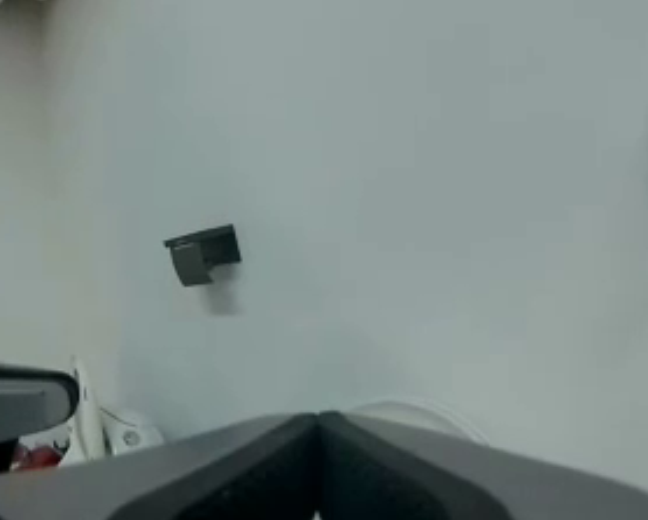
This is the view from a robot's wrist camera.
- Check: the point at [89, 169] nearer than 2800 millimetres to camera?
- Yes
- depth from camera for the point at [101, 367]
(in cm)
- Roughly 149.6 centimetres.
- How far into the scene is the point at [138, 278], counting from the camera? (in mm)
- I'd estimate 1186 millimetres.
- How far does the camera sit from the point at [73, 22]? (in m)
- It's about 1.196 metres away.
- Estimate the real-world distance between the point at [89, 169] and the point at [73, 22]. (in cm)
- It comes to 74.1 centimetres.
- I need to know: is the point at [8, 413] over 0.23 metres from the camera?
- No
